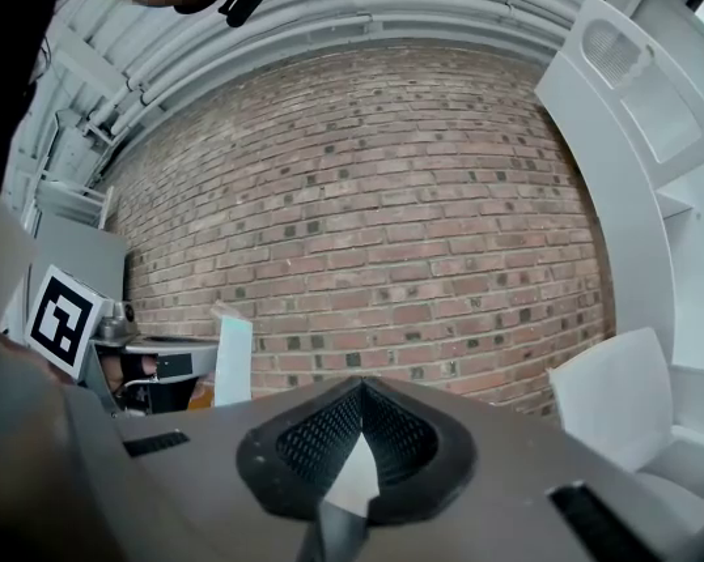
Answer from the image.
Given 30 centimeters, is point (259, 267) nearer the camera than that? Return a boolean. False
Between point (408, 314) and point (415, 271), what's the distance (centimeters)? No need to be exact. Approximately 12 centimeters.
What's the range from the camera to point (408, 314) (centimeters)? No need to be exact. Approximately 54 centimeters.
